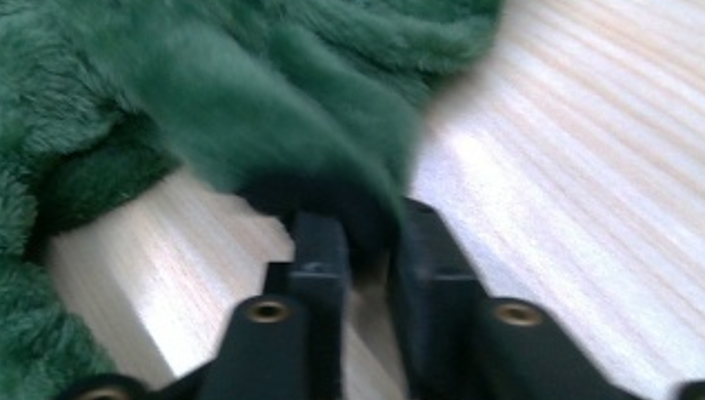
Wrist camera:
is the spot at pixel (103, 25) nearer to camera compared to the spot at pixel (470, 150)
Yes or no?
yes
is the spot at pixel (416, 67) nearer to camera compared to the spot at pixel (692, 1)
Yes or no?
yes
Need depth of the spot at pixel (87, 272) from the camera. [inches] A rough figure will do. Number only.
5
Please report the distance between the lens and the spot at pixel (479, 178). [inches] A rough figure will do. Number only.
5
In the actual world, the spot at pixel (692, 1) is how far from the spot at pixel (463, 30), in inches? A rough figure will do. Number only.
3
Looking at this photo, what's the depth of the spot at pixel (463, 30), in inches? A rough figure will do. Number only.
5
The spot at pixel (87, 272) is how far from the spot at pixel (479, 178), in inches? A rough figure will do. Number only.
4
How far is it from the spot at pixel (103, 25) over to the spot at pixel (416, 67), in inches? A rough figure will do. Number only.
3
